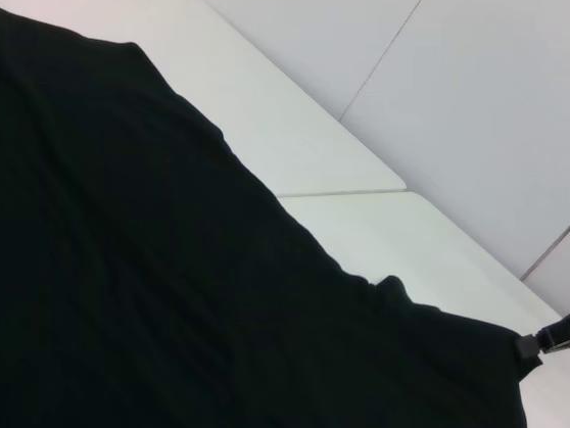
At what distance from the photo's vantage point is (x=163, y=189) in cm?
53.0

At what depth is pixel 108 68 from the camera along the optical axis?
2.157ft

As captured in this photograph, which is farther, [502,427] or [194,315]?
[502,427]

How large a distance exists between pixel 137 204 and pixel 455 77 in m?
0.611

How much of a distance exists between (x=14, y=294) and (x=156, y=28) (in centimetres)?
60.8

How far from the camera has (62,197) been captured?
446 mm

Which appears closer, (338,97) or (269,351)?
(269,351)

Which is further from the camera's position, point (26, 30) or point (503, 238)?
point (503, 238)

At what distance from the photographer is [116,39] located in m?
0.759

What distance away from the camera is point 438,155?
0.958m

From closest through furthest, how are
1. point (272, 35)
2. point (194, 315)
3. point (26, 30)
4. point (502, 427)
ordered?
1. point (194, 315)
2. point (502, 427)
3. point (26, 30)
4. point (272, 35)

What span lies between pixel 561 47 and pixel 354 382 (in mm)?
616

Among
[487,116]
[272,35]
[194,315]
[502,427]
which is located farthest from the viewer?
[272,35]

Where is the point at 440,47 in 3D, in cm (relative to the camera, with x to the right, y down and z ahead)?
(23.5, -25.2, 93.9)

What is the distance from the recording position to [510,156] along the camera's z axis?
0.901 meters

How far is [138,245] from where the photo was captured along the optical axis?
44.9cm

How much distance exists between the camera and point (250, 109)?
0.831 m

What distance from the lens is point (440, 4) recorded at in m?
0.932

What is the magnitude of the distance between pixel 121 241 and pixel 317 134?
0.516 meters

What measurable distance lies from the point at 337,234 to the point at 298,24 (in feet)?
1.735

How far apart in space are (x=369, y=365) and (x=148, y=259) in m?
0.190

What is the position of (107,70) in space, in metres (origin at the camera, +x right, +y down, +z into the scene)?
(-0.185, -0.149, 0.654)

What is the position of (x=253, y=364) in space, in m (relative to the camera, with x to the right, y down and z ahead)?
(-0.021, 0.100, 0.415)
